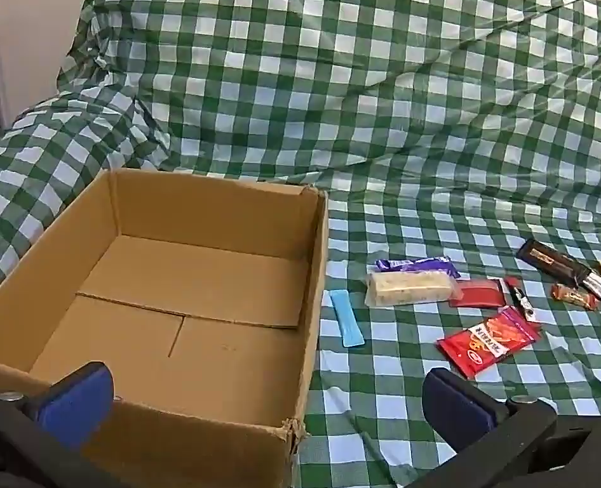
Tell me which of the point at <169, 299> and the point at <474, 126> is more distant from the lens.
point at <474, 126>
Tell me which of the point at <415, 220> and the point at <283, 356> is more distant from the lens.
point at <415, 220>
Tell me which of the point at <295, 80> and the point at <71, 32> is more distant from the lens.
point at <71, 32>
